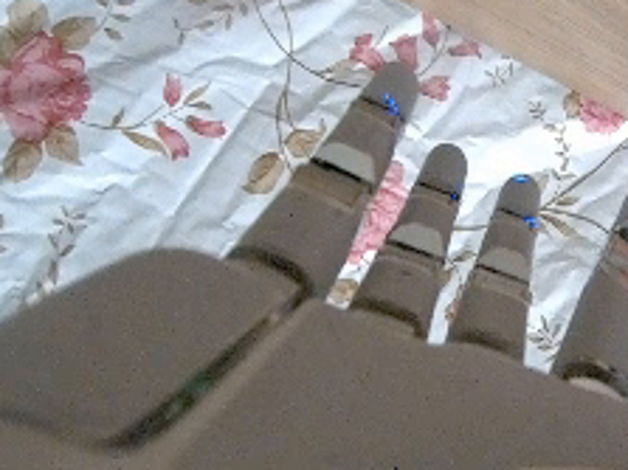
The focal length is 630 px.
Question: Distance of the surface at x=573, y=294 from the lens?
Answer: 18.0in

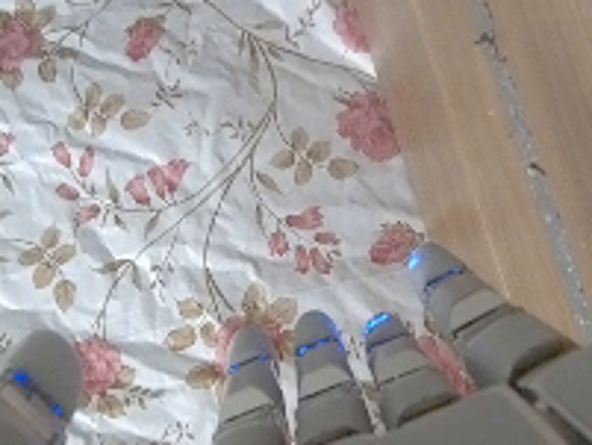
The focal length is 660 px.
Question: Distance of the surface at x=328, y=305 from the lens?
Answer: 21.2in

